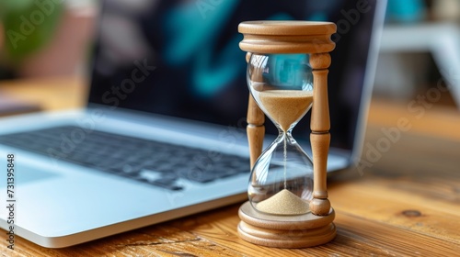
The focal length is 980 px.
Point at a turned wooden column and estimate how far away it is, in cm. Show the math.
Location: (319, 132)
Endpoints: (319, 53), (319, 213)
Size in the image = 213 - 53 = 160 px
True size: about 11.3 cm
Distance from the camera = focal length * true size / size in the image = 980 * 11.3 / 160 = 69.2 cm
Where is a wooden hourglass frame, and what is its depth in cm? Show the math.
Location: (319, 133)
Endpoints: (292, 21), (292, 247)
Size in the image = 247 - 21 = 226 px
True size: about 16.1 cm
Distance from the camera = focal length * true size / size in the image = 980 * 16.1 / 226 = 69.8 cm
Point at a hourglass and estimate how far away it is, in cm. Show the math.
Location: (284, 161)
Endpoints: (288, 21), (288, 247)
Size in the image = 247 - 21 = 226 px
True size: about 16.2 cm
Distance from the camera = focal length * true size / size in the image = 980 * 16.2 / 226 = 70.2 cm
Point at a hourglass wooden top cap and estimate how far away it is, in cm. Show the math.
Location: (286, 37)
Endpoints: (238, 31), (333, 33)
Size in the image = sqrt((333 - 238)^2 + (33 - 31)^2) = 95 px
True size: about 6.6 cm
Distance from the camera = focal length * true size / size in the image = 980 * 6.6 / 95 = 68.1 cm
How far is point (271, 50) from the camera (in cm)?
67.8
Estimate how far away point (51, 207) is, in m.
0.73
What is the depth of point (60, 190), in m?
0.78
